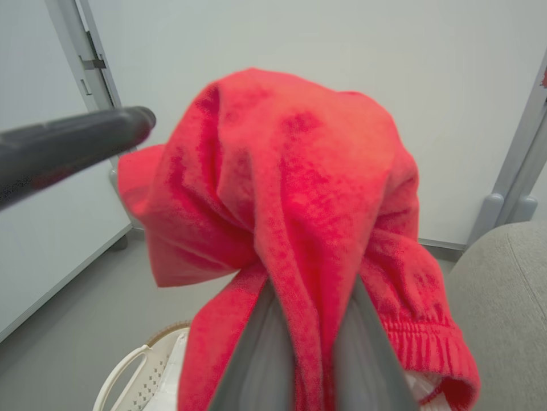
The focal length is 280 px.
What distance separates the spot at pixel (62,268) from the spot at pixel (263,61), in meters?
0.646 m
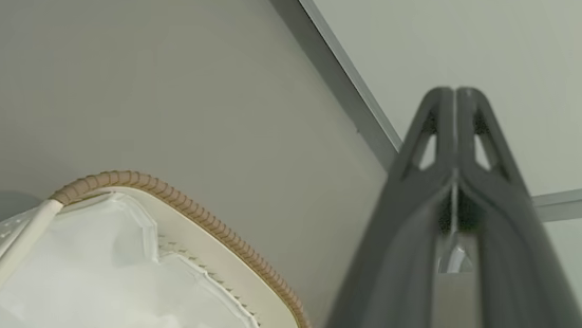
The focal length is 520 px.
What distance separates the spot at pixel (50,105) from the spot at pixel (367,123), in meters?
0.532 m
